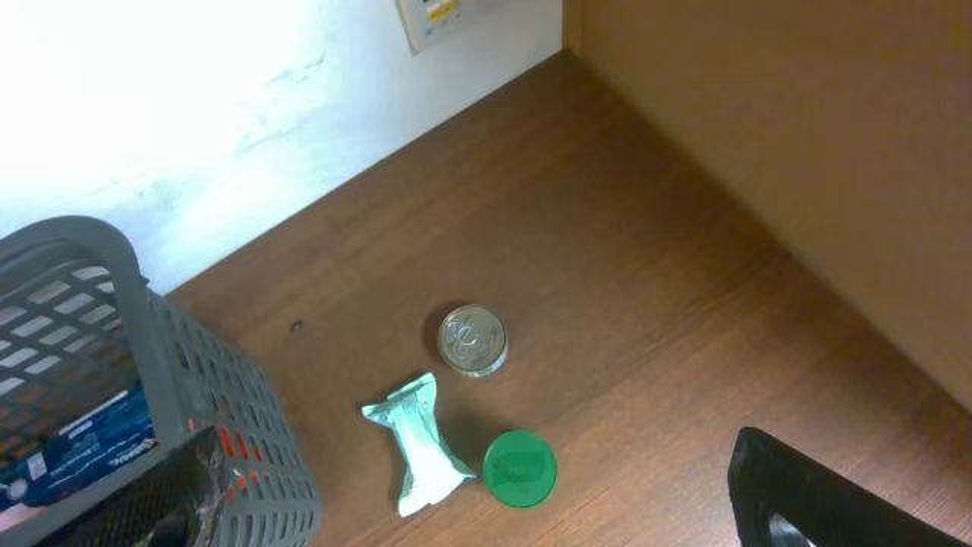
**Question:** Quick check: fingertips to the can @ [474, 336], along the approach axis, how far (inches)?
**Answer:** 15.3 inches

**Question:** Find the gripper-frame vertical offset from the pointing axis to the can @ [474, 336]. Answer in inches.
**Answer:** down: 8.5 inches

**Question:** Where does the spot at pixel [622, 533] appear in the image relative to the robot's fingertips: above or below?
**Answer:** below

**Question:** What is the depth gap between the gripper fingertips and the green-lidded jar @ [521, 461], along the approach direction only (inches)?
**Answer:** 10.0 inches

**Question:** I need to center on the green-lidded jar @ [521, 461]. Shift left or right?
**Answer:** right

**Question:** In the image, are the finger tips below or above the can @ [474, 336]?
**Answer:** below

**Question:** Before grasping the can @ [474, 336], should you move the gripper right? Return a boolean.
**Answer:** false

